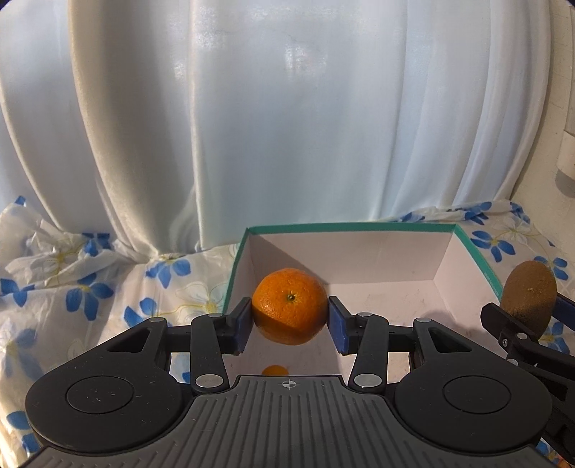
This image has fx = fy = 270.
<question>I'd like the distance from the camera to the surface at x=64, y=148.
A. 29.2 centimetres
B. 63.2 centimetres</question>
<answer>A.</answer>
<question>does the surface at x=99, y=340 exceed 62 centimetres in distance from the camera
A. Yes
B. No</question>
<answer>B.</answer>
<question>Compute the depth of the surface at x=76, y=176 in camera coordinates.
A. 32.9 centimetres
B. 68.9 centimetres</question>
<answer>A.</answer>
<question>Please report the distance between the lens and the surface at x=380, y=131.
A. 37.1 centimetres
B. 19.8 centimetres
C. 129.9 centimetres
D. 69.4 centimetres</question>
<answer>A.</answer>
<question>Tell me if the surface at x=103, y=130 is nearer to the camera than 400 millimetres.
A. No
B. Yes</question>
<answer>B.</answer>
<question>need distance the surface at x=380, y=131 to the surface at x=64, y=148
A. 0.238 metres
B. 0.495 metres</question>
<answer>B.</answer>
